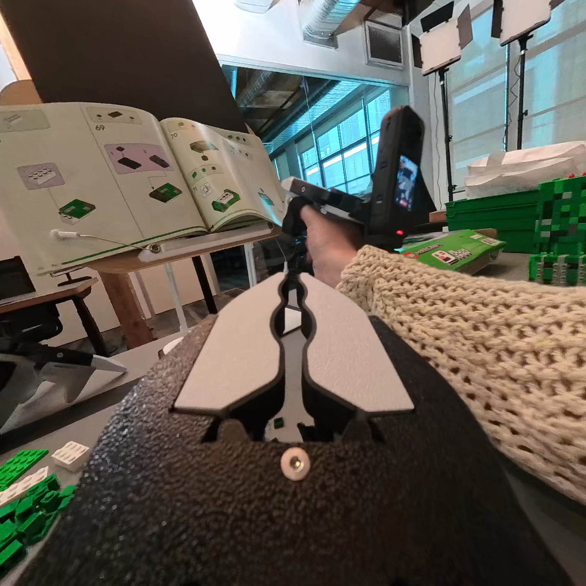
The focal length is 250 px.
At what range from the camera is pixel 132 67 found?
0.34 meters

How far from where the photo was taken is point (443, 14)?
1.49m

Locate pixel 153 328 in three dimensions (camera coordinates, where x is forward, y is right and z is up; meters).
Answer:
(2.890, -1.641, -0.414)

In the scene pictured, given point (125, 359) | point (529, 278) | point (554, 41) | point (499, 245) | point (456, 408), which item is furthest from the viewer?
point (554, 41)

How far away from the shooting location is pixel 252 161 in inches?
17.33

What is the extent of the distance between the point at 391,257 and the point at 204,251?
0.859ft

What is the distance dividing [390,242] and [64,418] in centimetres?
41.1

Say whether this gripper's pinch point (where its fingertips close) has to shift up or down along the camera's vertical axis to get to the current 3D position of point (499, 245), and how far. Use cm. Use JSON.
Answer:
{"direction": "up", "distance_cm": 7.8}

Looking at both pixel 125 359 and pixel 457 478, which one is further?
pixel 125 359

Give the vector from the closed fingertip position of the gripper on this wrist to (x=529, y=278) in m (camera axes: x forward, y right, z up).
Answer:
(0.217, 0.347, 0.012)

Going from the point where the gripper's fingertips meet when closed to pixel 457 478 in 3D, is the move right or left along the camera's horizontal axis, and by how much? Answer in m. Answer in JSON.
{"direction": "right", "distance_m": 0.034}

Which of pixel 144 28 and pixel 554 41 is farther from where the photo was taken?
pixel 554 41

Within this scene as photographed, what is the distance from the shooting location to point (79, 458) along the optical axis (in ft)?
0.69

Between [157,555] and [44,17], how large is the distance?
524 mm

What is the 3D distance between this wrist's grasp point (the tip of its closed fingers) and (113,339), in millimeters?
3364

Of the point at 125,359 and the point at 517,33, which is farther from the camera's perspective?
the point at 517,33

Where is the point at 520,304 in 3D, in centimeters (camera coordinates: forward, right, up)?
(13.1, 12.1, -0.6)

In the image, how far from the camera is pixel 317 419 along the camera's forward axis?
0.250 ft

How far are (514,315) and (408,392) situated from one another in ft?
0.35

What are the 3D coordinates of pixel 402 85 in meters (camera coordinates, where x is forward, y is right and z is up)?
(3.556, 1.583, 3.008)

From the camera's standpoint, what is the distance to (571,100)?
2709mm

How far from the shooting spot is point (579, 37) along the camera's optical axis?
100.20 inches

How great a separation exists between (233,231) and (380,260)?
24.9 cm

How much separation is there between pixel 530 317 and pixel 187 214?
346 mm

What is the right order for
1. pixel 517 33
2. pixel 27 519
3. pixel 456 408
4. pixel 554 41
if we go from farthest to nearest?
pixel 554 41
pixel 517 33
pixel 27 519
pixel 456 408

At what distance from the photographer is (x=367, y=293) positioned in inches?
7.57

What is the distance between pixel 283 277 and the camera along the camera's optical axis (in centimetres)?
12.1
